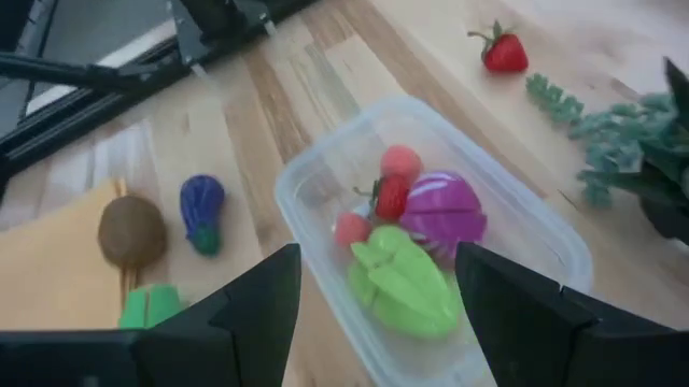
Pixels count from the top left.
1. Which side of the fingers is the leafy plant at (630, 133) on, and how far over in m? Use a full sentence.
Compared with the fingertips, the leafy plant at (630, 133) sits off to the side by 0.135 m right.
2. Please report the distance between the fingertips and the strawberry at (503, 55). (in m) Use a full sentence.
The distance from the fingertips to the strawberry at (503, 55) is 0.245 m.
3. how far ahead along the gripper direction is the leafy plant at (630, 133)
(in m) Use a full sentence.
Looking down the gripper's axis, the fingertips are behind the leafy plant at (630, 133) by 0.082 m.
